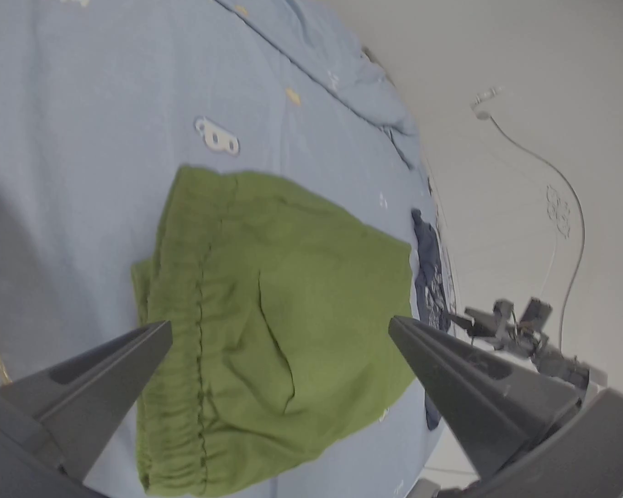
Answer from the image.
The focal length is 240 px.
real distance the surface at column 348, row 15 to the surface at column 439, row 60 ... 69.9 cm
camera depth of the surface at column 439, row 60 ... 118.8 cm
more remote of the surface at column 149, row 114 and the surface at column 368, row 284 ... the surface at column 368, row 284
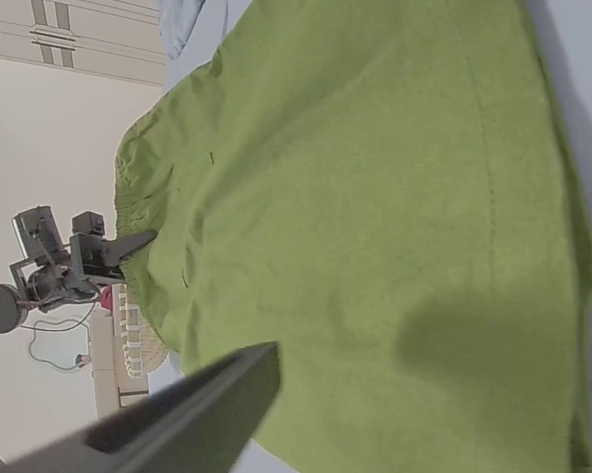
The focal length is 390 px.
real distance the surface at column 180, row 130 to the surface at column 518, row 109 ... 33.5 cm
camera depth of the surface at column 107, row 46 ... 191.9 cm
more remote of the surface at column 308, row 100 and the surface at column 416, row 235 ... the surface at column 308, row 100
